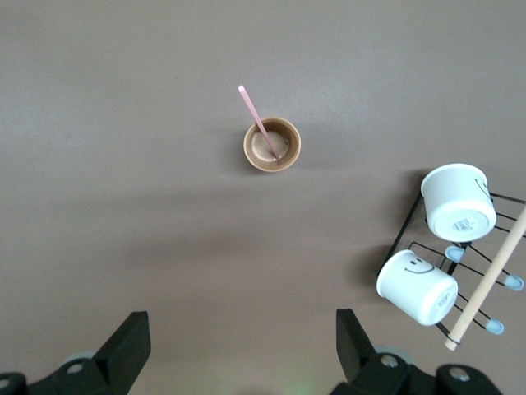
please estimate depth for the cup at (415, 285)
Answer in a sentence.
In camera coordinates, the cup at (415, 285) has a depth of 48.0 centimeters.
Quick one: lateral offset from the jaws to the cup at (415, 285)? Answer in a sentence.
Centering the tool tip on the cup at (415, 285) calls for a sideways translation of 24.2 centimeters right.
